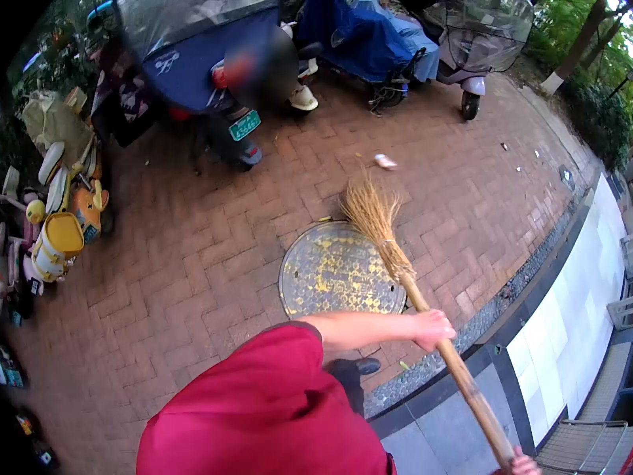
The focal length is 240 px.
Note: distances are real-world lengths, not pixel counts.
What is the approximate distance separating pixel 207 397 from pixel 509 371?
176.7 cm

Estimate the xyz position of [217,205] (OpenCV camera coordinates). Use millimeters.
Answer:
(-601, -188, 1377)

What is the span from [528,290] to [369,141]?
1702mm

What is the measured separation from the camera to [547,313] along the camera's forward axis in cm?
117.8

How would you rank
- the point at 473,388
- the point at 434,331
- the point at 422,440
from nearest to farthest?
the point at 473,388
the point at 434,331
the point at 422,440

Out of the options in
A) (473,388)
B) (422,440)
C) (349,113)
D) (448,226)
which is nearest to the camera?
(473,388)

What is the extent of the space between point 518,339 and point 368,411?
1088 millimetres

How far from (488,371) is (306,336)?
147.5cm

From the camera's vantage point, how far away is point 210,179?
4.543ft

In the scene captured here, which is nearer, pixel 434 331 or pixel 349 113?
pixel 434 331

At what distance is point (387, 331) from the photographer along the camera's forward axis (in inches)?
15.61

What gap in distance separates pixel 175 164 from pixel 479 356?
229.8 centimetres

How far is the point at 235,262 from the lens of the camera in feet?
4.182

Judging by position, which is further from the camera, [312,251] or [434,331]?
[312,251]

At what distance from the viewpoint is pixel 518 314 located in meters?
1.187

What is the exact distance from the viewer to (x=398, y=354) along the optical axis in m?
1.169

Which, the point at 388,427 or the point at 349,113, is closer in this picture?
the point at 388,427

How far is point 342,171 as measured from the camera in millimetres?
1522

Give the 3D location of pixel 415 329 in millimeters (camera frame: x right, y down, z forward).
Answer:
(189, 179, 419)

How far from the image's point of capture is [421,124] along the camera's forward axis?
1.719 m

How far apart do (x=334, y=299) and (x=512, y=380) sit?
136.1 centimetres

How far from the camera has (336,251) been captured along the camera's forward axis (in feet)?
4.425

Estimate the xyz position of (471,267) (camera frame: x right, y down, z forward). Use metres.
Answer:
(1.031, 0.202, 1.381)
